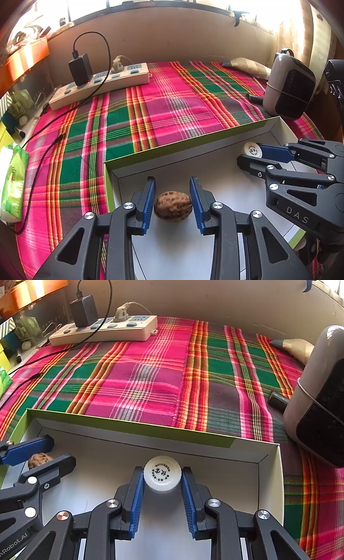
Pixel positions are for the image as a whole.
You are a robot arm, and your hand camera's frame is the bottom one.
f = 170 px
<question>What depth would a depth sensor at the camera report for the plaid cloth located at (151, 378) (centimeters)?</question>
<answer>19.7</answer>
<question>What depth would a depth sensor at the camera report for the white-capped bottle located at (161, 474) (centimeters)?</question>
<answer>10.9</answer>
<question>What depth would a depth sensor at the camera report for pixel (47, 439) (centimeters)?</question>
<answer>12.7</answer>
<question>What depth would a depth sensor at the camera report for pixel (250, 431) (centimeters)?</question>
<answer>15.6</answer>
